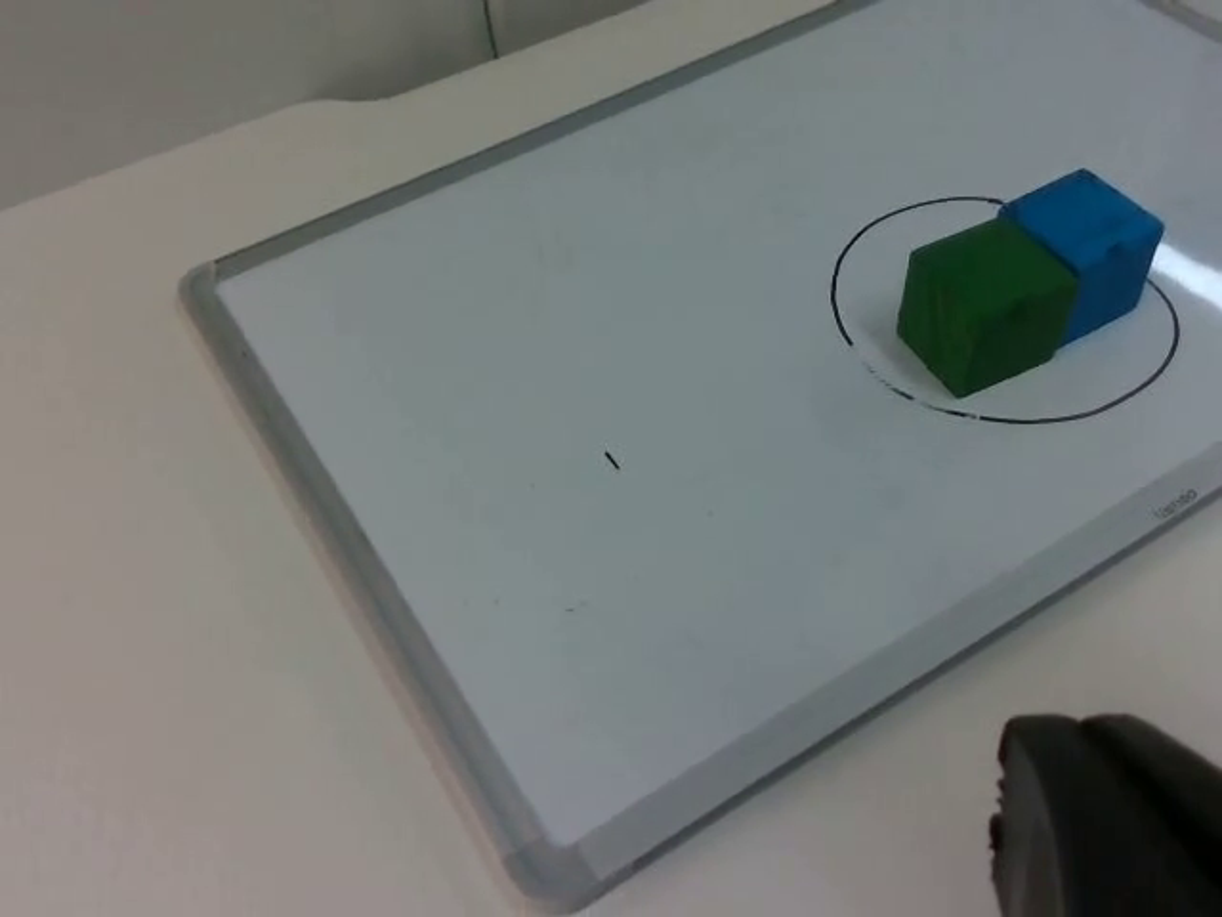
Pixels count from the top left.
- What distance separates the black circle from the camera?
[A] 60.4 cm [B] 39.5 cm [C] 25.8 cm [D] 16.9 cm
- A
- Give me the width of the green cube seen at 990,297, please.
[A] 7.7 cm [B] 3.6 cm
- A
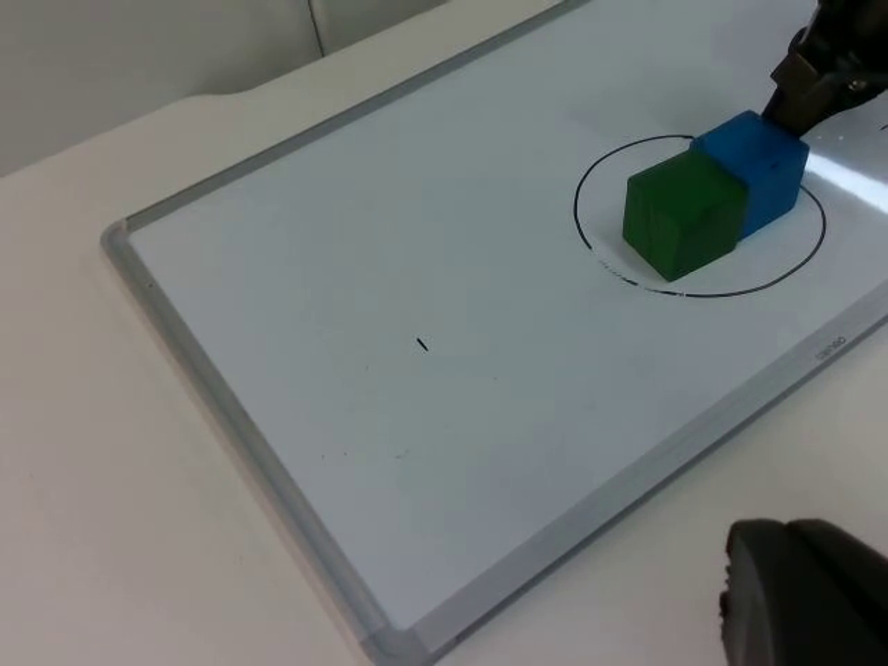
- What distance separates the blue cube seen at 763,156 from the camera?
[A] 28.5 cm [B] 88.8 cm [C] 50.3 cm
- C
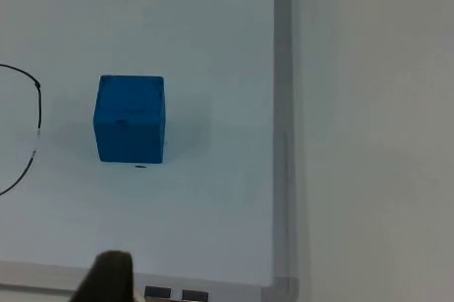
- What distance separates the blue cube from the camera?
[A] 42.8 cm [B] 93.5 cm [C] 204.7 cm
- A
